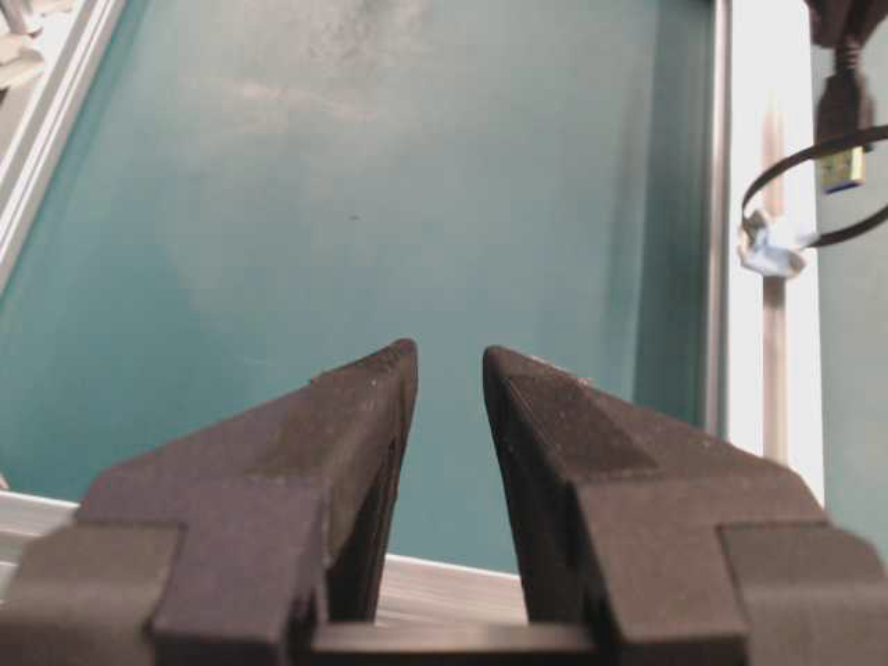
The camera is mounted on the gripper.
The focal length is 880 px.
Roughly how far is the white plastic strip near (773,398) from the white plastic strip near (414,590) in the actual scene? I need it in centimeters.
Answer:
roughly 12.8 centimeters
